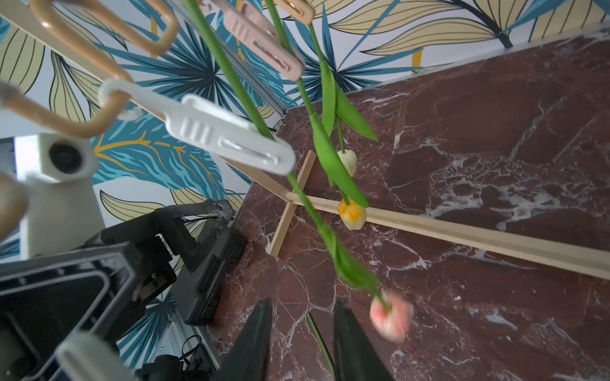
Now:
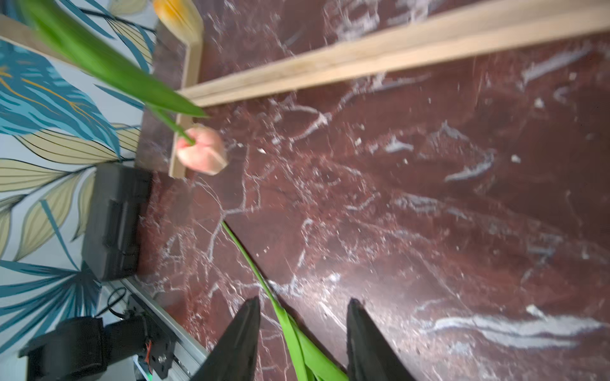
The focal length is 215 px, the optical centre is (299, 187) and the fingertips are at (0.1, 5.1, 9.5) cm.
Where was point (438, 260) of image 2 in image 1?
out of view
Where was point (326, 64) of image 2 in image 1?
[436, 230]
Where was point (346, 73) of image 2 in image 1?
[450, 239]
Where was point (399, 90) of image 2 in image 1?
[502, 269]
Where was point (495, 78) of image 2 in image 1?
[604, 299]
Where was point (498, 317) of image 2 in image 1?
out of view
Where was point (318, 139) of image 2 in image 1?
[416, 279]
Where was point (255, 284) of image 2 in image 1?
out of view
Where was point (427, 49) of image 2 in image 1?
[530, 255]
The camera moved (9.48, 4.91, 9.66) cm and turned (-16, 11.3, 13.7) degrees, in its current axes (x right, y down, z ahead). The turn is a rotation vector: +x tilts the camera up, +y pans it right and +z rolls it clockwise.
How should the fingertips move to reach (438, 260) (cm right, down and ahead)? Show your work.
Match in image 1: out of view, so can't triangulate
Estimated depth ≈ 18.2 cm
Right of the camera ≈ 11.9 cm
Down from the camera ≈ 5.8 cm
Offset = (right, down, depth) - fingertips = (11.9, 5.8, 18.2) - (0.1, 5.1, 9.5) = (11.8, 0.7, 8.7) cm
Between the fingers? no
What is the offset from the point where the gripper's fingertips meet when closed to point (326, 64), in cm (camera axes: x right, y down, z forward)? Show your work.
Match in image 1: (436, 230)
Lens distortion: small, but non-square pixels can throw off triangulation
Estimated depth ≈ 22.2 cm
Right of the camera ≈ 2.8 cm
Down from the camera ≈ -11.9 cm
Offset = (right, down, depth) - fingertips = (2.8, -11.9, 22.2) - (0.1, 5.1, 9.5) = (2.7, -17.0, 12.7) cm
Between the fingers? no
